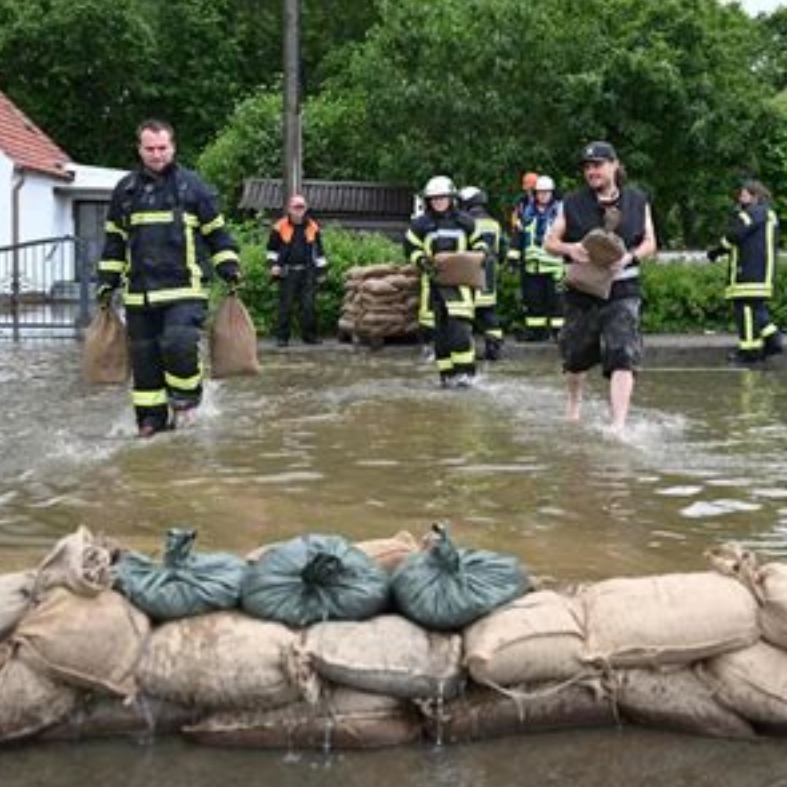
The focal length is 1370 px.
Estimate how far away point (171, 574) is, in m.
3.734
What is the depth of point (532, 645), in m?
3.570
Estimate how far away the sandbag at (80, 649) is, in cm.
355.7
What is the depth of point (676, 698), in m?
3.607
